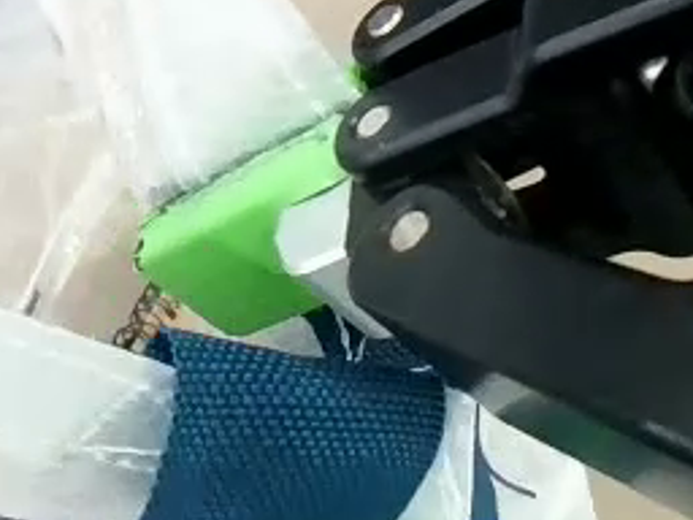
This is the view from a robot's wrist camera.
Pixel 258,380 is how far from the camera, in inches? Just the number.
4.6
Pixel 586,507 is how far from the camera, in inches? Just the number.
16.1
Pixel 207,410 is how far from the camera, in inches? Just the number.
4.6
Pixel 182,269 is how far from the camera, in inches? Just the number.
5.1
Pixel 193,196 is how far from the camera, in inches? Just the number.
5.0
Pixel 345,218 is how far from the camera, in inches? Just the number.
4.1
